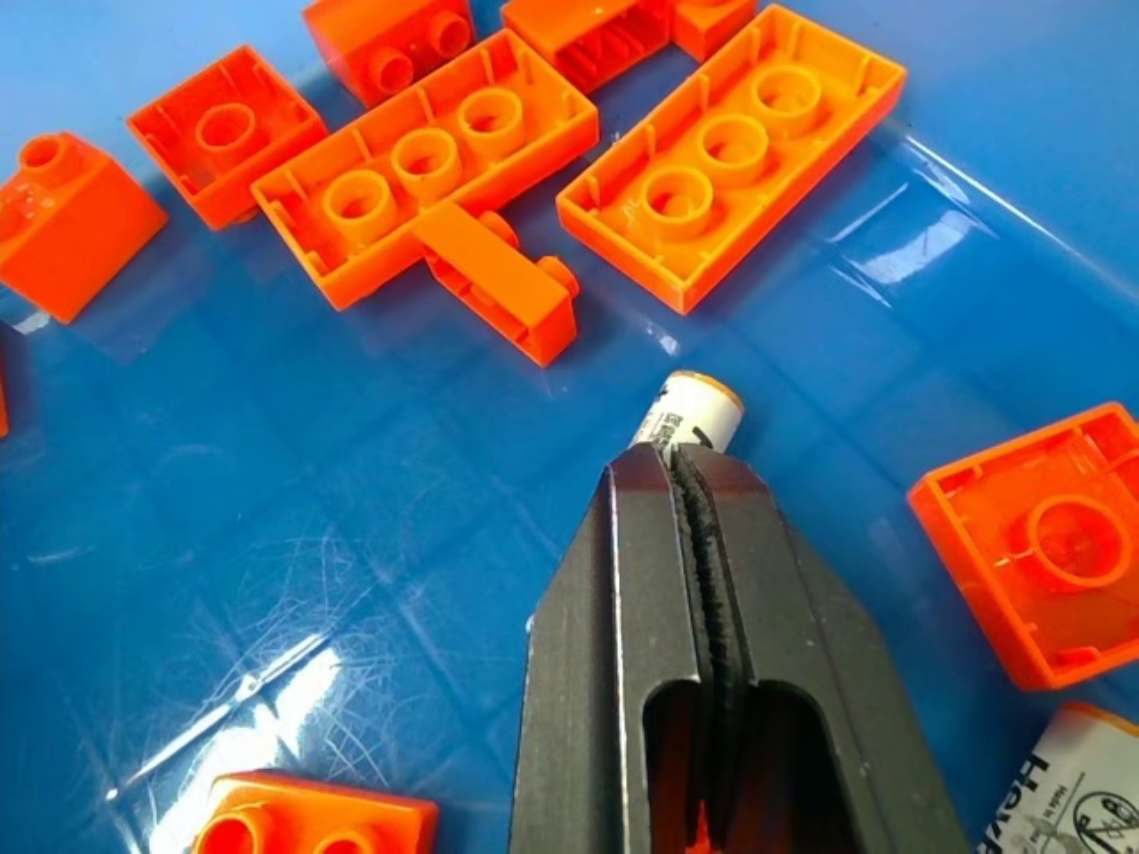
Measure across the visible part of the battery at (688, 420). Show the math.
True size ≈ 1.5 cm
Endpoints: (653, 403), (729, 441)
Size in pixels = √((729 − 653)² + (441 − 403)²) = 85 px
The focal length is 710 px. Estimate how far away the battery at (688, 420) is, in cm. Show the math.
Distance from the camera = focal length × true size / size in pixels = 710 × 1.5 / 85 = 12.5 cm
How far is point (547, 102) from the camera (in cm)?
14.8
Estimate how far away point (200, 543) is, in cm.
12.8
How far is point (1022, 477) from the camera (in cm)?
11.0
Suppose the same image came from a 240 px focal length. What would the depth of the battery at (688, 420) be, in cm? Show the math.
Distance from the camera = focal length × true size / size in pixels = 240 × 1.5 / 85 = 4.2 cm
